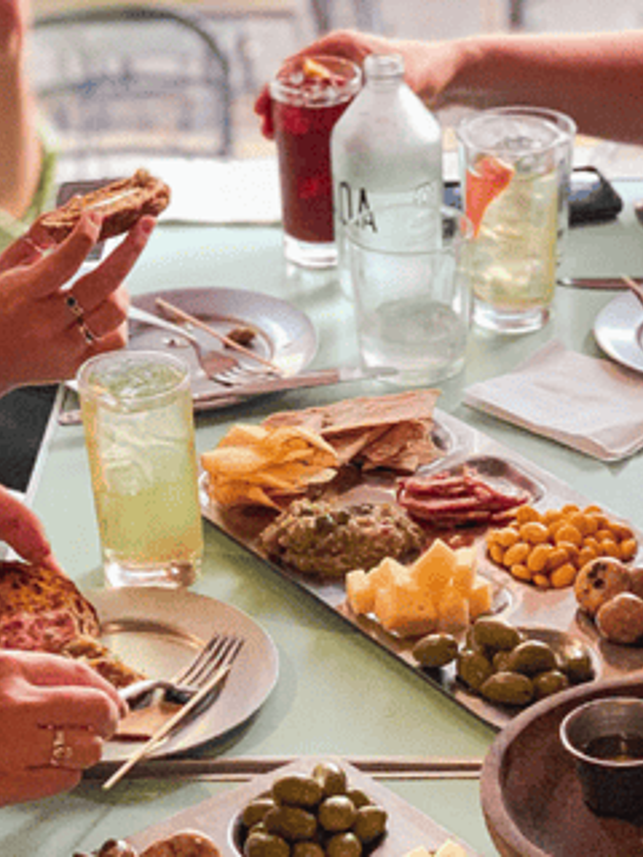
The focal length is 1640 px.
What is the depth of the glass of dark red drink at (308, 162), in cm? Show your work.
Edges: (321, 55), (292, 263)
Actual size ≈ 25.8 cm
Apparent size = √((321 − 292)² + (263 − 55)²) = 210 px
Depth = focal length × actual size ÷ apparent size = 1640 × 25.8 ÷ 210 = 201.5 cm
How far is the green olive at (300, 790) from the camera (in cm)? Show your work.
Edges: (270, 791), (322, 791)
Actual size ≈ 3.5 cm
Apparent size = 322 − 270 = 52 px
Depth = focal length × actual size ÷ apparent size = 1640 × 3.5 ÷ 52 = 110.4 cm
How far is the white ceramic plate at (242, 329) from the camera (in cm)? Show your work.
Edges: (128, 343), (315, 331)
Actual size ≈ 21.8 cm
Apparent size = √((315 − 128)² + (343 − 331)²) = 187 px
Depth = focal length × actual size ÷ apparent size = 1640 × 21.8 ÷ 187 = 191.2 cm
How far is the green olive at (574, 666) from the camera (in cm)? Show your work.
Edges: (576, 644), (576, 684)
Actual size ≈ 3.1 cm
Apparent size = 684 − 644 = 40 px
Depth = focal length × actual size ÷ apparent size = 1640 × 3.1 ÷ 40 = 127.1 cm
